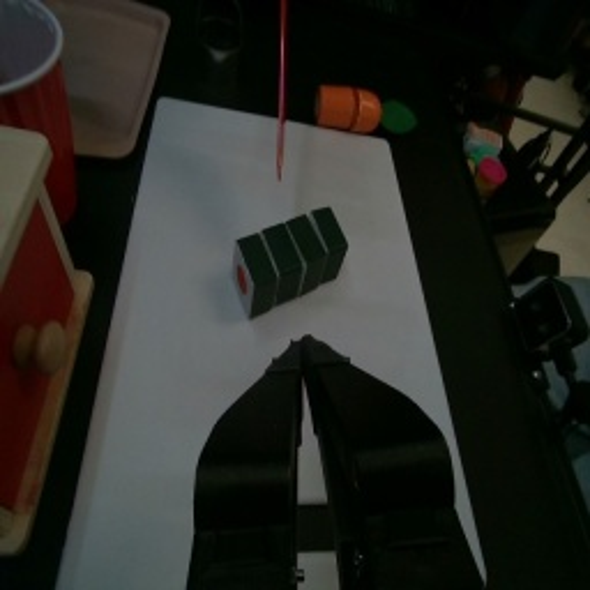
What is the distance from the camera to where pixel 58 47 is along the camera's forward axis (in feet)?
0.75

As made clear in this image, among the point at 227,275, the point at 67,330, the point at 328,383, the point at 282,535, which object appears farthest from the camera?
the point at 227,275

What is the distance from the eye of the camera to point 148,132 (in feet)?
1.19

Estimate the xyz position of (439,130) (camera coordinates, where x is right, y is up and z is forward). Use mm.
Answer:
(191, 172, 470)

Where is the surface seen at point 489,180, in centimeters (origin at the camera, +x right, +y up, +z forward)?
(38.0, 17.8, 68.9)

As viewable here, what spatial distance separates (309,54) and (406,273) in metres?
0.29

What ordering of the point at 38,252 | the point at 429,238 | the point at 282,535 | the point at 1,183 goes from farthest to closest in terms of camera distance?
1. the point at 429,238
2. the point at 38,252
3. the point at 1,183
4. the point at 282,535

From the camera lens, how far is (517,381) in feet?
1.05

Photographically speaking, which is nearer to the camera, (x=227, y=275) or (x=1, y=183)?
(x=1, y=183)

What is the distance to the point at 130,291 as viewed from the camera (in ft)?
0.93

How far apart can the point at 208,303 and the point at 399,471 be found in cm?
24.2

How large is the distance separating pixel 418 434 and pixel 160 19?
0.50m

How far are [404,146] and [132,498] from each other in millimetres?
401

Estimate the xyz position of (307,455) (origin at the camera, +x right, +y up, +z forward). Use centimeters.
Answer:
(0.9, -8.3, 25.7)

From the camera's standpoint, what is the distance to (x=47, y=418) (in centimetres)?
22.1

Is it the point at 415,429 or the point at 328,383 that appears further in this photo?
the point at 328,383

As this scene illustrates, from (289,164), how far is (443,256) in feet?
0.59

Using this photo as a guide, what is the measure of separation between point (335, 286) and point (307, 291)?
1.12 inches

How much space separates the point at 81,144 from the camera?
1.085ft

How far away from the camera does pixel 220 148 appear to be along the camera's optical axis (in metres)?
0.37

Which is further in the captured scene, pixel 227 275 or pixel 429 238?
pixel 429 238

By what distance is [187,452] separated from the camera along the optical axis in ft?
0.79

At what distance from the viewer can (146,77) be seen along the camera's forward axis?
0.40 meters
